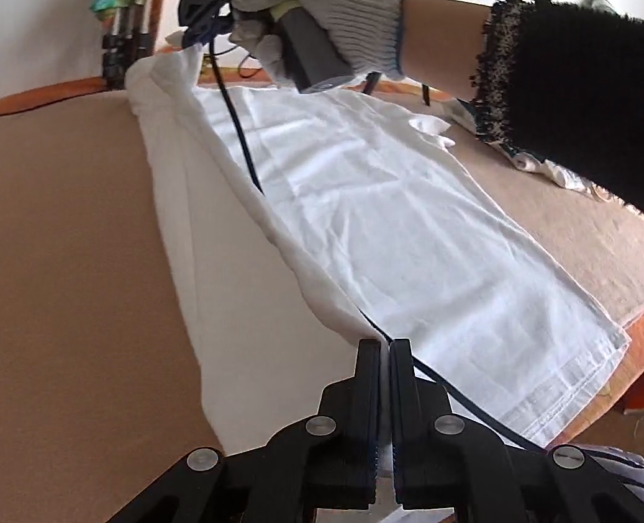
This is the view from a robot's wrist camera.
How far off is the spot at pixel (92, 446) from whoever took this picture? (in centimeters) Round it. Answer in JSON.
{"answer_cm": 15}

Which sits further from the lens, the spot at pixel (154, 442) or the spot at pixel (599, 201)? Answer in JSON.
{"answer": "spot at pixel (599, 201)"}

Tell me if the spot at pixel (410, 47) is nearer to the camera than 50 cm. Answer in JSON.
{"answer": true}

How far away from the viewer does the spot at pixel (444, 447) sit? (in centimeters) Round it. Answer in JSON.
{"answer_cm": 7}

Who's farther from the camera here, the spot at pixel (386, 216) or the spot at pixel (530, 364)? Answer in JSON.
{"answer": "spot at pixel (386, 216)"}

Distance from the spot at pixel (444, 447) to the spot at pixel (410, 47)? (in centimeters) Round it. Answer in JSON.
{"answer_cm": 21}

